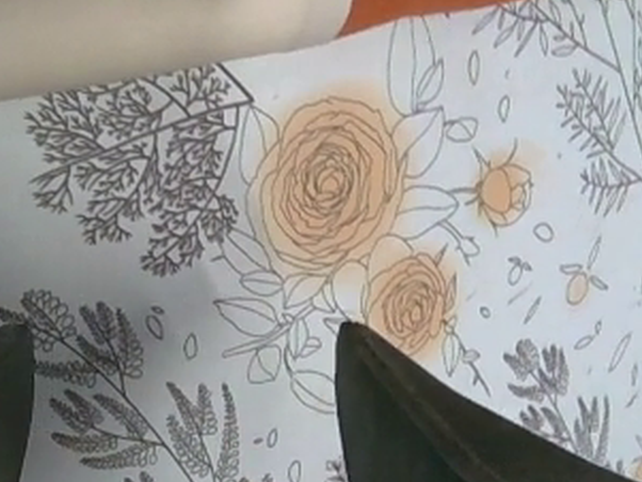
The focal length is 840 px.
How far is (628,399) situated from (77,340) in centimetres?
19.2

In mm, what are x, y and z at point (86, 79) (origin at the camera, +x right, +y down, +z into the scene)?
(-39, -27, 137)

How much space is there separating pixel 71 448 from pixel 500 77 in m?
0.132

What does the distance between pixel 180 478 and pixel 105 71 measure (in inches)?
3.59

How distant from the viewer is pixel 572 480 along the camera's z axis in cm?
8.4

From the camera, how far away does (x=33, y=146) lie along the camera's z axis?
0.142m

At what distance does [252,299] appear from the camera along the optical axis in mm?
181

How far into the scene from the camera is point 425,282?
8.34 inches

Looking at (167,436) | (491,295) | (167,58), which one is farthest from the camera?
(491,295)

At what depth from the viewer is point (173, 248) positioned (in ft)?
0.542

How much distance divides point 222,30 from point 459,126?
0.257 ft

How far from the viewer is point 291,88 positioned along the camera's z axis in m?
0.173

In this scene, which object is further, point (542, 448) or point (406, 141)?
point (406, 141)

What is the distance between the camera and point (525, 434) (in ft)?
0.326

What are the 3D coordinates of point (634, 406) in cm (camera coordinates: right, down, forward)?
(9.9, 5.3, 28.5)

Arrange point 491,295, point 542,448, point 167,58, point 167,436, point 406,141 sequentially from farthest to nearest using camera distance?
point 491,295 → point 406,141 → point 167,436 → point 167,58 → point 542,448

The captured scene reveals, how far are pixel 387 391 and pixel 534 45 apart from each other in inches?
5.09

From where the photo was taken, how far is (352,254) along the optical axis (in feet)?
0.639

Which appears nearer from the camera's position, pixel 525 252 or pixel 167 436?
pixel 167 436

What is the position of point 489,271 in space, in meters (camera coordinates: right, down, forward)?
(0.043, 0.008, 0.225)

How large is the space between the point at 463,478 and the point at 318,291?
0.109 m

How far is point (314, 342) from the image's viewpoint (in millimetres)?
194
